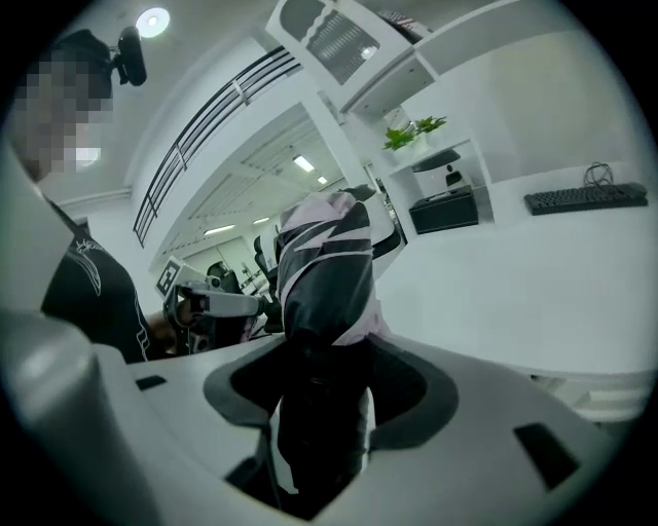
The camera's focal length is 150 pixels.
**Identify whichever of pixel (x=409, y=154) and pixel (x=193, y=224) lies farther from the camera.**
Pixel (x=193, y=224)

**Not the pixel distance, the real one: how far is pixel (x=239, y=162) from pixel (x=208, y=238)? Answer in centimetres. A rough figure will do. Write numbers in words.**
Two hundred ninety-eight centimetres

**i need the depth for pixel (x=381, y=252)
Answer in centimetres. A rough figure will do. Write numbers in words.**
One hundred centimetres

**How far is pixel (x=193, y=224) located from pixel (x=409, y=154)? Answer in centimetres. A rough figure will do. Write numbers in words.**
Four hundred forty-four centimetres

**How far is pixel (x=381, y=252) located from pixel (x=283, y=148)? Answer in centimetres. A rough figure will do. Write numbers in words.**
Two hundred sixty-three centimetres

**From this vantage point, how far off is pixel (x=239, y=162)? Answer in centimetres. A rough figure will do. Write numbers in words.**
One hundred ninety-nine centimetres

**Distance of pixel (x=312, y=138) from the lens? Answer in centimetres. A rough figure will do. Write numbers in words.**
Two hundred forty centimetres

